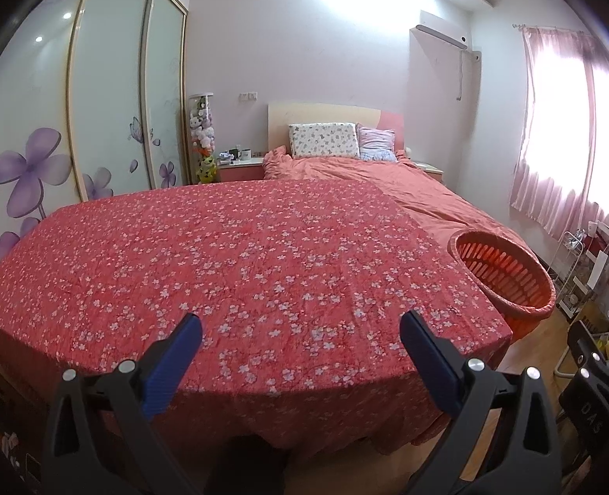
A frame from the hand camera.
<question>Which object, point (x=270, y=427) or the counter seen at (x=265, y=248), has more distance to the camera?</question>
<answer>The counter seen at (x=265, y=248).</answer>
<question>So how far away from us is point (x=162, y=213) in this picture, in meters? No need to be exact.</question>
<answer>0.46 m.</answer>
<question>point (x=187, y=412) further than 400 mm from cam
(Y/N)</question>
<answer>N.</answer>
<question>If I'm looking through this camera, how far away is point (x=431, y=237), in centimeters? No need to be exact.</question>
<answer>41 cm.</answer>
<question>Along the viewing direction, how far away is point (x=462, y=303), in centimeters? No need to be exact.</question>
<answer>26 cm.</answer>
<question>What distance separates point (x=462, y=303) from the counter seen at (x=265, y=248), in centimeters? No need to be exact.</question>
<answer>29 cm.</answer>
